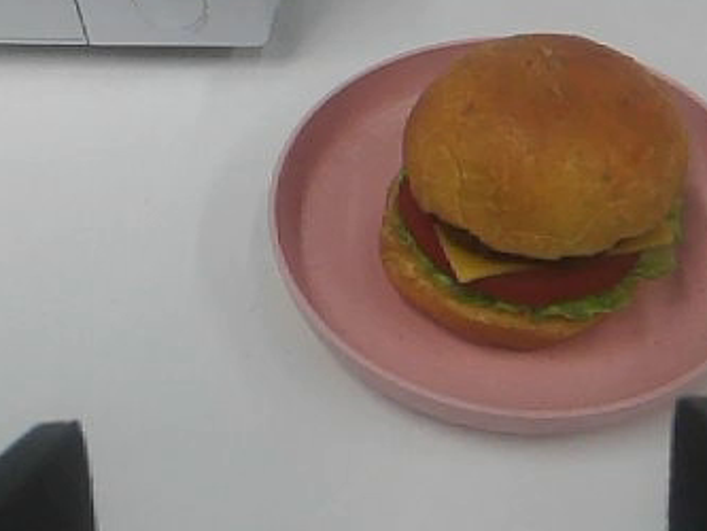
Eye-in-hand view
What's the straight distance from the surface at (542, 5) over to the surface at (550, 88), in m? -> Best guess: 0.211 m.
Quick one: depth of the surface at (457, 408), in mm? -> Roughly 382 mm.
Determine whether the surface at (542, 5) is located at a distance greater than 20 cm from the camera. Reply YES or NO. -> YES
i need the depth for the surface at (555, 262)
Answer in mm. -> Roughly 389 mm from the viewpoint.
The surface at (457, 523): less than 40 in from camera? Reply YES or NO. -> YES
